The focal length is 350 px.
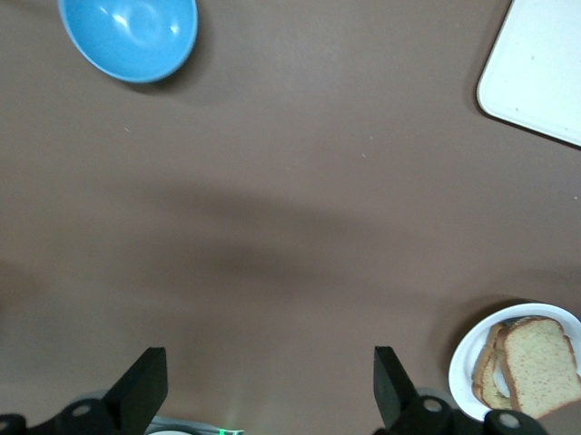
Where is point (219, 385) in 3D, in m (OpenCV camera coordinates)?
(-0.118, 0.261, 0.555)

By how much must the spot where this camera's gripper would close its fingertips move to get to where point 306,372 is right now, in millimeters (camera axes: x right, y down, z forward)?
(31, 180, 395)

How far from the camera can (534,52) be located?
0.44 metres

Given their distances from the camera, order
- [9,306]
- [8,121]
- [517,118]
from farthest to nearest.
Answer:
[9,306], [517,118], [8,121]

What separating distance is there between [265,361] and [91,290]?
0.28 m

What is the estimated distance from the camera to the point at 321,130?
457mm

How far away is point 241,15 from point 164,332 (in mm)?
444

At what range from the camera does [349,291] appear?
0.52m

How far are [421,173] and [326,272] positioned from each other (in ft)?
0.63

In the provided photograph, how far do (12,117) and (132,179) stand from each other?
0.16 m

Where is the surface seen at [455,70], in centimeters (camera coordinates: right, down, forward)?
(20.7, -19.4, 44.6)

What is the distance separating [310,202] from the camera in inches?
18.99

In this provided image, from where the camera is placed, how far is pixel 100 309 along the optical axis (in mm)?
507

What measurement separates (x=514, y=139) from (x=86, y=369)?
70.6 cm

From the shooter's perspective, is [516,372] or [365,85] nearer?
[365,85]

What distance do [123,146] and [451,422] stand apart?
1.517 ft

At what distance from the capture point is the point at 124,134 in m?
0.44

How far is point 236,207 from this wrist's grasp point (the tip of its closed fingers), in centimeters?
33.1

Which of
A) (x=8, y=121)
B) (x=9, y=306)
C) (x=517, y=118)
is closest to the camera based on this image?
(x=8, y=121)

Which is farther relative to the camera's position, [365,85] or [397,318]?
[397,318]

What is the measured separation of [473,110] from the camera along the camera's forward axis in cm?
46.2

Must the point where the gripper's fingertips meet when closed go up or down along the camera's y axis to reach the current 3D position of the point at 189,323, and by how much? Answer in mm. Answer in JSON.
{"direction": "down", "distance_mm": 89}

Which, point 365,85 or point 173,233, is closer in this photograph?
point 365,85

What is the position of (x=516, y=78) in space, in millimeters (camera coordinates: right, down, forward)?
(290, -186, 452)

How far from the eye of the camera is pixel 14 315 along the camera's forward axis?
501 millimetres

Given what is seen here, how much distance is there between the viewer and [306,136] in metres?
0.46

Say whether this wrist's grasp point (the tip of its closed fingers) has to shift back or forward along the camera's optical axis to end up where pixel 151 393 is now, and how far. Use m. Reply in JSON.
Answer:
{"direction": "back", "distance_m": 0.029}
